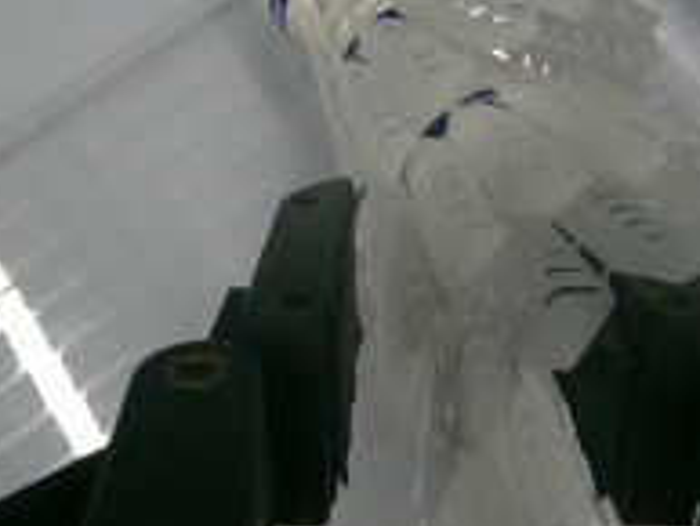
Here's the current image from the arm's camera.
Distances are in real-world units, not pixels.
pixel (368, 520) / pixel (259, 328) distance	0.09 metres
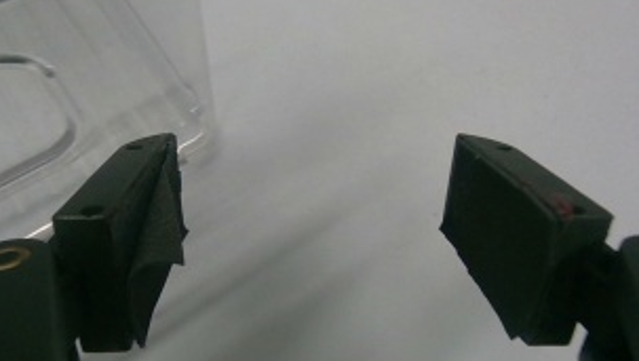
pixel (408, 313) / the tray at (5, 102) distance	0.14 metres
